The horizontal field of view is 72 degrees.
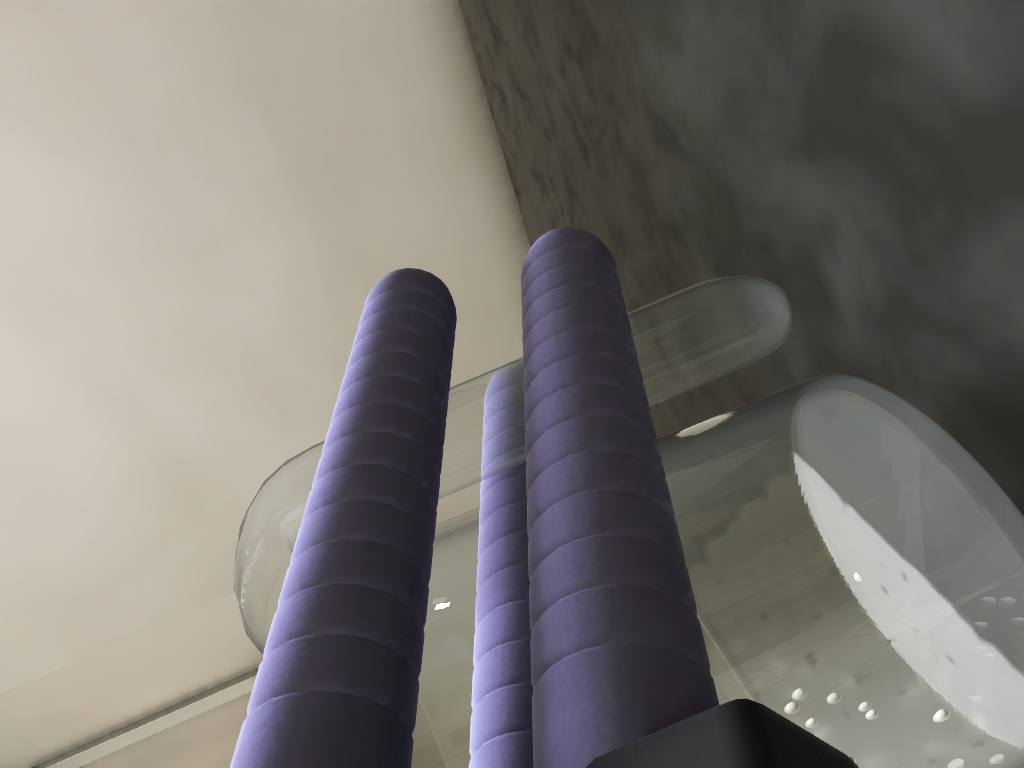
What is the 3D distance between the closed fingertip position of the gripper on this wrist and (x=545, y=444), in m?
0.06

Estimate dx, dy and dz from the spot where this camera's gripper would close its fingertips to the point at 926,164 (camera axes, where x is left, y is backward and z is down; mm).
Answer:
(-103, -33, -39)

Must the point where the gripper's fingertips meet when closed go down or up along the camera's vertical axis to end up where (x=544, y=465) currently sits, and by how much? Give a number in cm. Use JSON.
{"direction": "down", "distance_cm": 2.4}

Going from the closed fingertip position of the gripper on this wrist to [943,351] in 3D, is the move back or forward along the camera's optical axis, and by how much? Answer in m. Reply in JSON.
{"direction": "forward", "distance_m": 0.054}

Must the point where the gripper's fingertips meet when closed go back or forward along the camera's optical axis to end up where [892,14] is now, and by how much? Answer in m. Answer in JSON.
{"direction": "forward", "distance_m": 0.025}

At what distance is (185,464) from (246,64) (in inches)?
15.49

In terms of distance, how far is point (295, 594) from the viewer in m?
0.08

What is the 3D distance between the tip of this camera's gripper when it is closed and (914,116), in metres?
0.12

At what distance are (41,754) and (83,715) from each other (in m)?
0.08

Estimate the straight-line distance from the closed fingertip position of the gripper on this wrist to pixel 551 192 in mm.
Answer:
420

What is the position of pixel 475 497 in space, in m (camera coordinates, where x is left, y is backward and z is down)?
(0.044, -0.859, 0.137)

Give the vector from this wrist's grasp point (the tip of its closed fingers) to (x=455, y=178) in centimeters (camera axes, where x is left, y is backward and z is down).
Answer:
(5.1, -51.8, -17.6)

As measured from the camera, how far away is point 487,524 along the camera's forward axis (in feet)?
0.37

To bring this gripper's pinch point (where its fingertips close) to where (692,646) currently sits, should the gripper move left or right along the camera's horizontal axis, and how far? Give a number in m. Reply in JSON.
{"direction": "right", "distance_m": 0.018}

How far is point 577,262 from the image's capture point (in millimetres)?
113

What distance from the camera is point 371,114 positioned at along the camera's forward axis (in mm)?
610

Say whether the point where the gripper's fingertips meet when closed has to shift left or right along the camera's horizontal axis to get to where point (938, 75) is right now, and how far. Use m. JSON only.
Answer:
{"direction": "right", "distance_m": 0.098}

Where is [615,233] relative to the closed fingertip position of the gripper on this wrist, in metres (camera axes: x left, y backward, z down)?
(-0.065, -0.289, -0.076)

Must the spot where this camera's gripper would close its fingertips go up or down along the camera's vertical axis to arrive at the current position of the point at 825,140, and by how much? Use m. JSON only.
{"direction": "up", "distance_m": 0.056}

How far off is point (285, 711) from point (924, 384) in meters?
0.20
